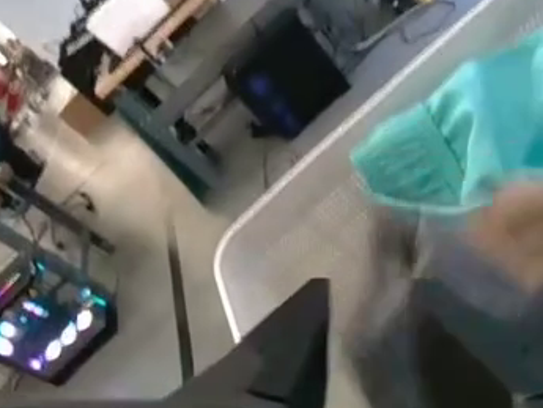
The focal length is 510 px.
Prompt: Tell me the distance between the camera and the spot at pixel (219, 155). [centimeters] Roughly is fine.
Response: 335

Prompt: Which is farther out, the spot at pixel (439, 137) or the spot at pixel (331, 11)?
Response: spot at pixel (331, 11)

Prompt: In this picture, how far from the camera is the spot at pixel (455, 377)? [centimeters] Roughly is fine.
Response: 8

Prompt: Looking at this photo, what's the depth of the spot at pixel (191, 153)? [centimeters] Roughly is fine.
Response: 297

Prompt: How far back from the lens is the spot at pixel (443, 133)? [centimeters] Roughly is fine.
Response: 22

